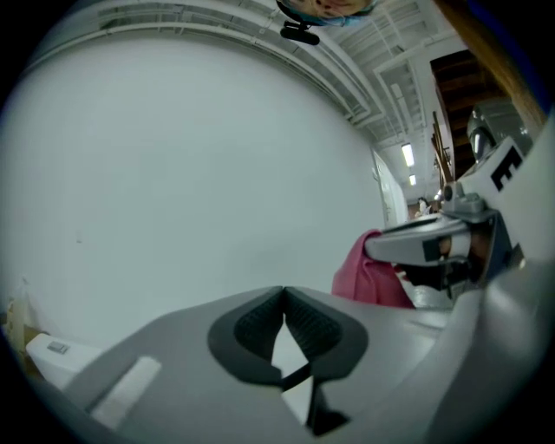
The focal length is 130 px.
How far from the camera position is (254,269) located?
1.650ft

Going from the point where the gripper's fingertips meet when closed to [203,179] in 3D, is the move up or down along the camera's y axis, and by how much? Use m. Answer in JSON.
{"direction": "up", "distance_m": 0.208}

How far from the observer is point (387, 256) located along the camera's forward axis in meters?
0.104

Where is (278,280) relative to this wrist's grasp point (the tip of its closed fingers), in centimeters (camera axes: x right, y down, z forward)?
(-1.7, 21.3, 45.1)

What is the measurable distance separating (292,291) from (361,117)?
2.272 m

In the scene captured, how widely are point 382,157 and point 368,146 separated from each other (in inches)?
46.72

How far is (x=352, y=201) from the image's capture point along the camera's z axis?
42.75 inches

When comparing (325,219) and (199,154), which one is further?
(325,219)

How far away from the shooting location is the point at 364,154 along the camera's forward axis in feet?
5.124

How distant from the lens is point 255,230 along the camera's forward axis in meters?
0.527

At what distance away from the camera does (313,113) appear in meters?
0.936

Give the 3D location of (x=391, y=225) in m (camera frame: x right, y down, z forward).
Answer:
(2.050, 0.063, 2.006)

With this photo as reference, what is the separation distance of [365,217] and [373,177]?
33.91 inches

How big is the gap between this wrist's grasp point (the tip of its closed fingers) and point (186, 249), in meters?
0.418

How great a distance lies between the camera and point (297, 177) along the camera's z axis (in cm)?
70.5

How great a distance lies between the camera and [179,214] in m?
0.376

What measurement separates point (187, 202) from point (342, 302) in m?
0.497

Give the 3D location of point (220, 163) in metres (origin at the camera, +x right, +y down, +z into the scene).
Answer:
(-0.241, -0.234, 0.473)

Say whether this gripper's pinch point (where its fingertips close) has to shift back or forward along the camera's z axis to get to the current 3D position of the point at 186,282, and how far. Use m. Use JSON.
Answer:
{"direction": "forward", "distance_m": 0.250}

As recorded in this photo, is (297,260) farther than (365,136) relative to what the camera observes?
No

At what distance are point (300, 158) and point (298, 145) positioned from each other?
0.098 m

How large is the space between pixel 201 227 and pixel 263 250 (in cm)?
25.5

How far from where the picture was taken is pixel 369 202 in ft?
4.513

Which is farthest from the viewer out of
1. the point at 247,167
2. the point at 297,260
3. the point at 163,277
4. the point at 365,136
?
the point at 365,136

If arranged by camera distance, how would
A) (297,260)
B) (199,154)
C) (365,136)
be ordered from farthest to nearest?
(365,136) → (297,260) → (199,154)

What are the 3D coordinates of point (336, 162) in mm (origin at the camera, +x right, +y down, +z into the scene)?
(463, -496, 998)

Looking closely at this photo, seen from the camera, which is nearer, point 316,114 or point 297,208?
point 297,208
